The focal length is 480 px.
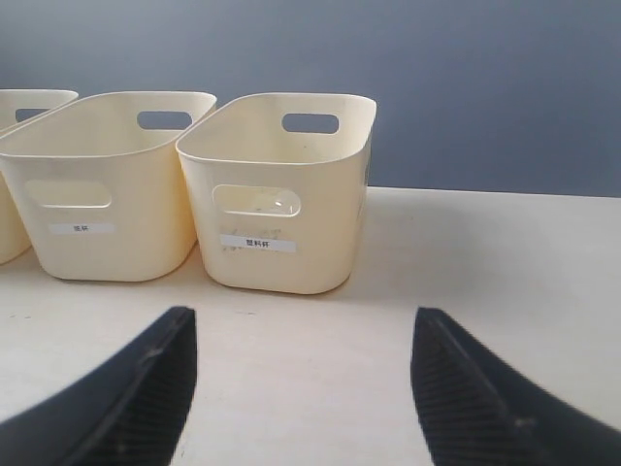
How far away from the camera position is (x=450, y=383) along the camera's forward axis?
0.094 metres

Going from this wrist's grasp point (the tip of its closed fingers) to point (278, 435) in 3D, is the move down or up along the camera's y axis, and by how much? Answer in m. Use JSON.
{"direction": "down", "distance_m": 0.121}

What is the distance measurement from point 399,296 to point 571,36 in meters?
0.643

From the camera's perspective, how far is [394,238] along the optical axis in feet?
1.852

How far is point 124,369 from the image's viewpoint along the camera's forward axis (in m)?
0.085

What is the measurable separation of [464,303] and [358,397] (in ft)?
0.504

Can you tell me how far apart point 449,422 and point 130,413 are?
60 millimetres

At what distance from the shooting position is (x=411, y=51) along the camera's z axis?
888 mm

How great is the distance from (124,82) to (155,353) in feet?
3.434

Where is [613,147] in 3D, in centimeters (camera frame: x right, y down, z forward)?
(56.4, -12.3, 89.5)

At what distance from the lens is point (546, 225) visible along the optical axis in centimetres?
57.7

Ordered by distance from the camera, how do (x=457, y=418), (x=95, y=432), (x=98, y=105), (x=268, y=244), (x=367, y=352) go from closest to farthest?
(x=95, y=432) → (x=457, y=418) → (x=367, y=352) → (x=268, y=244) → (x=98, y=105)

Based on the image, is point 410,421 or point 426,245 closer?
point 410,421

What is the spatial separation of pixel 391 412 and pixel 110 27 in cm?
94.3

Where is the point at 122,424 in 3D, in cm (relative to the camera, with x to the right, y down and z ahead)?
(-2.9, 3.3, 7.5)

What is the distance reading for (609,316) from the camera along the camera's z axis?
428mm

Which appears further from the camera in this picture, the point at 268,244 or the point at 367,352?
the point at 268,244

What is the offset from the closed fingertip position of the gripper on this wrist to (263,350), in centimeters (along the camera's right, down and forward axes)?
(-3.8, 8.4, 28.5)

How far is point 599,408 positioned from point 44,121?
58.5cm

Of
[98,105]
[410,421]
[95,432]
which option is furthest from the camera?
[98,105]

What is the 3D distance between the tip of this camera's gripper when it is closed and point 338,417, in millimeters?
251

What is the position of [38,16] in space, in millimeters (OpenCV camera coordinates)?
(-566, -412, 1008)

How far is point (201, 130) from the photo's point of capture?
50.2 cm

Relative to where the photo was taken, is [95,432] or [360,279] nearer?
[95,432]

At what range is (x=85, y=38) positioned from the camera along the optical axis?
3.289ft

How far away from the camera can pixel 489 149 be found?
3.082ft

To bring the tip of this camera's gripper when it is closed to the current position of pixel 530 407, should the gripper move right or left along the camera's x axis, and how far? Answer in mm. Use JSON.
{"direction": "right", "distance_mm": 35}
